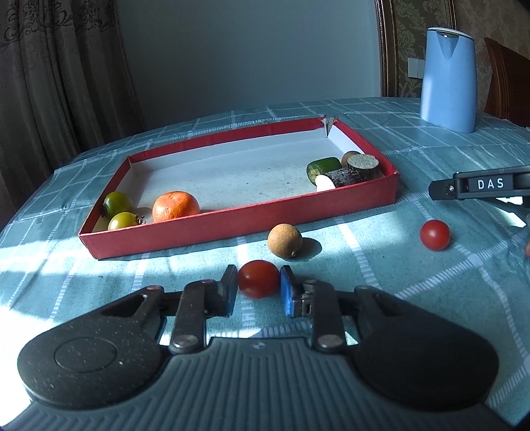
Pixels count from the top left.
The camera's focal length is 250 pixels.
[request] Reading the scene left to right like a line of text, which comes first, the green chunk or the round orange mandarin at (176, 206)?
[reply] The round orange mandarin
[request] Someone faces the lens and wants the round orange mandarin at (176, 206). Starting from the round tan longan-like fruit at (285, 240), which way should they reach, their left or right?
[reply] Right
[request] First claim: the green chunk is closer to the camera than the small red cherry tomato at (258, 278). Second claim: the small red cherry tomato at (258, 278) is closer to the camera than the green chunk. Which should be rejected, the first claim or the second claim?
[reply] The first claim
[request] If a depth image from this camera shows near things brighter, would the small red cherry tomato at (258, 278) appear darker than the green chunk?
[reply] No
